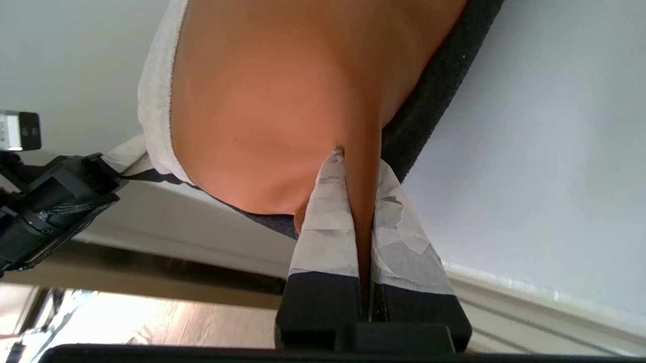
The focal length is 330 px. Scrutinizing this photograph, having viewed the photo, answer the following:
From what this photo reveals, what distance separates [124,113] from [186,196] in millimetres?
174

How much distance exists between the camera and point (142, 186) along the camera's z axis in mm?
552

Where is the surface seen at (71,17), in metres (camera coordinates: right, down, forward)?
(-0.353, -0.230, 0.459)

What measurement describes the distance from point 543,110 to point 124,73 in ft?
2.09

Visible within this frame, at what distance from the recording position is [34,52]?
0.44 meters

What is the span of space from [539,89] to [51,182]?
626 mm

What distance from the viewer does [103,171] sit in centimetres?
35.1

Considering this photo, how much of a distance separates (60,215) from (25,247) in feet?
0.15

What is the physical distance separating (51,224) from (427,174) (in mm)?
580

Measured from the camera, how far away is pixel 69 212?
34.0 cm

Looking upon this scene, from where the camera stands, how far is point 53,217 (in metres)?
0.34

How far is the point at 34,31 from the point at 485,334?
0.78 metres

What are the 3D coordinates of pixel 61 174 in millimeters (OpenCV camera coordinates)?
(-262, -7, 327)

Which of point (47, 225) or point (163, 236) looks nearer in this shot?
point (47, 225)

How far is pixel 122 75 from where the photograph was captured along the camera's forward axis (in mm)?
504

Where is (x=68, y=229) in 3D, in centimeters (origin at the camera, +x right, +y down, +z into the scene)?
(-27.4, 5.1, 35.1)

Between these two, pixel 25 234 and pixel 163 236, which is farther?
pixel 163 236

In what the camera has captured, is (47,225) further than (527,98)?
No

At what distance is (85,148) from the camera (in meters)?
0.49

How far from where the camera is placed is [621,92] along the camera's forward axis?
16.30 inches

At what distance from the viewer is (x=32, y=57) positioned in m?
0.44
